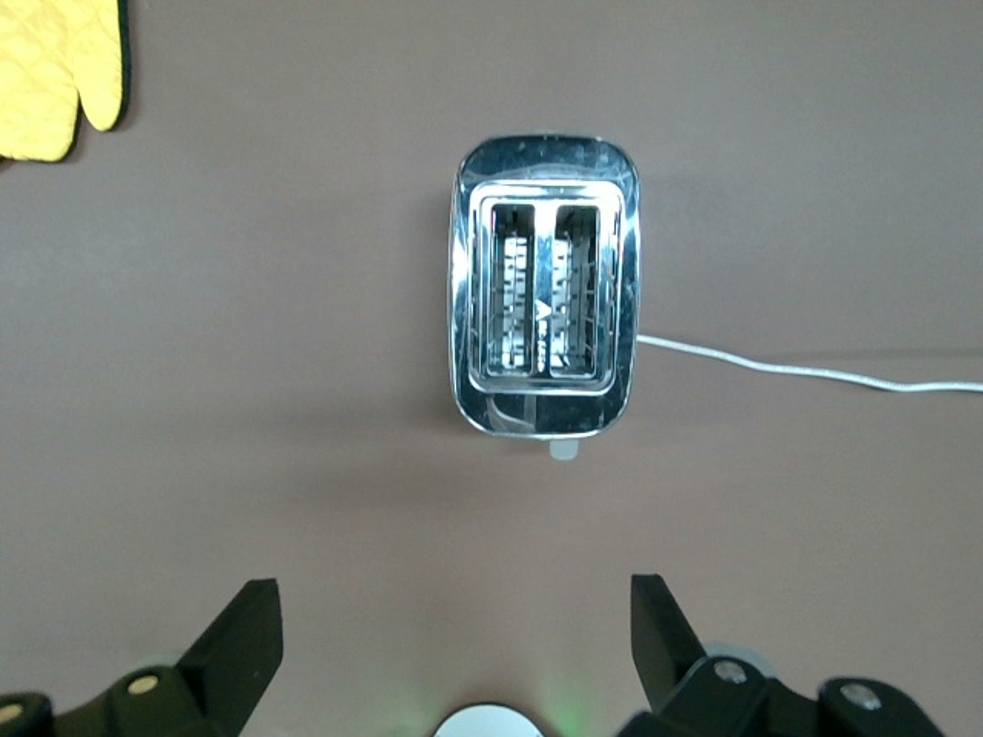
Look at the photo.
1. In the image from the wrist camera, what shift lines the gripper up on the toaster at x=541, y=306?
Move the gripper 5.1 cm to the right and 7.4 cm up.
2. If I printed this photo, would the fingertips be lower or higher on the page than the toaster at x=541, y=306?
In the photo, the fingertips appear lower than the toaster at x=541, y=306.
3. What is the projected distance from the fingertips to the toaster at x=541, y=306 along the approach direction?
About 33.0 cm, forward only.
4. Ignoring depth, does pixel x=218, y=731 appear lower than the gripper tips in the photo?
Yes.
